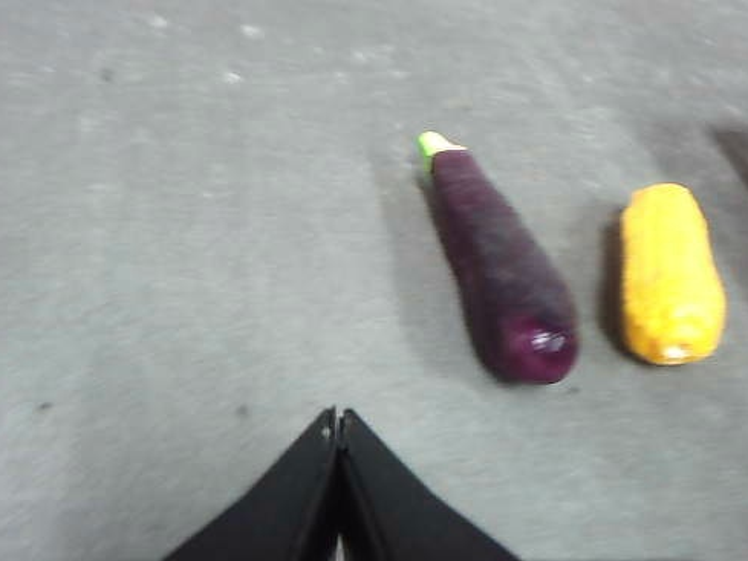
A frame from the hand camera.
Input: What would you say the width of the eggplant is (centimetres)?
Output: 4.4cm
